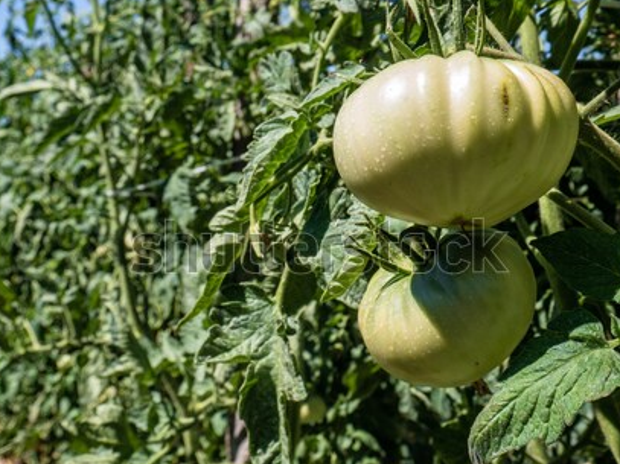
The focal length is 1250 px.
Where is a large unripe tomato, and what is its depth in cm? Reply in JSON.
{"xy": [456, 137], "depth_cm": 50.0}
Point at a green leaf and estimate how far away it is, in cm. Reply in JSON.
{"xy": [550, 387], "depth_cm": 52.9}
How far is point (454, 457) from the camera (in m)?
0.840
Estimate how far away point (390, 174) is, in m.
0.507
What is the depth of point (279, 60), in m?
0.734
